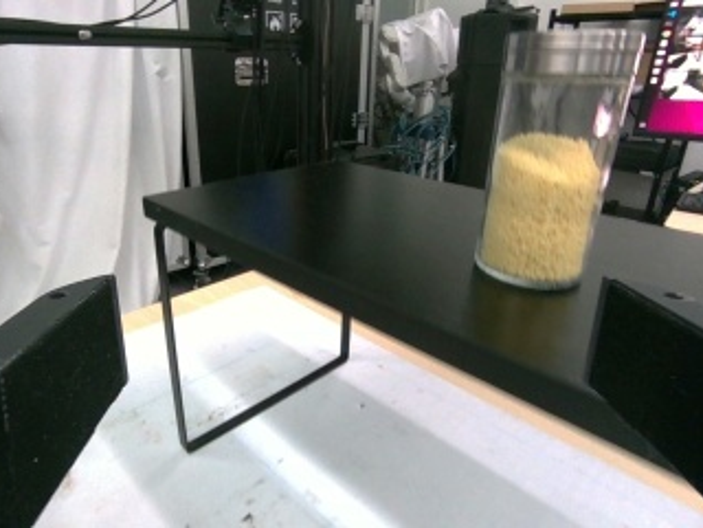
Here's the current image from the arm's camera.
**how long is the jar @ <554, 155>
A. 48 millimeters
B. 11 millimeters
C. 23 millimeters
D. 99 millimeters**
D

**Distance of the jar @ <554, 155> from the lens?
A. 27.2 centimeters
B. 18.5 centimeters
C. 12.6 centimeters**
B

